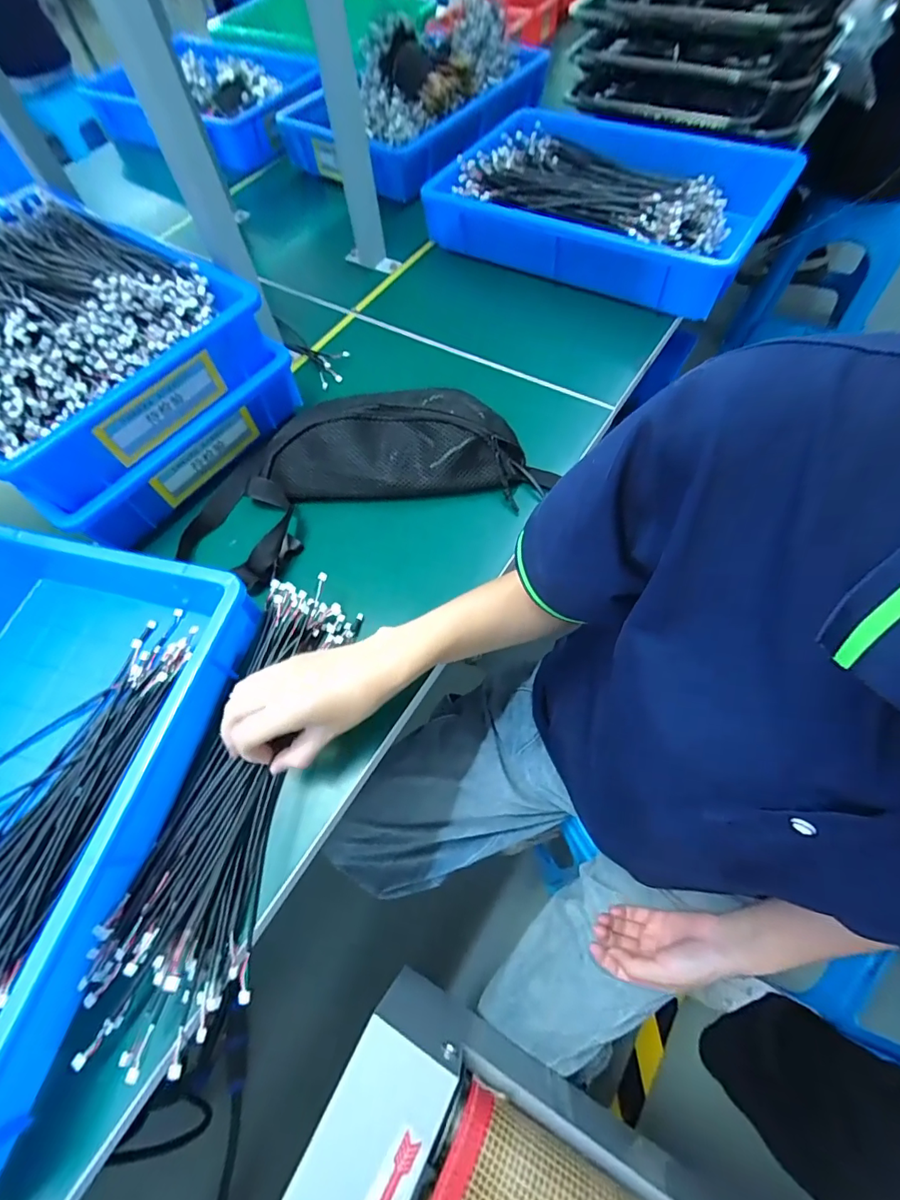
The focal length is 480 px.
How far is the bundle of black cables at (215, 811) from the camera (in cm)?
37.7
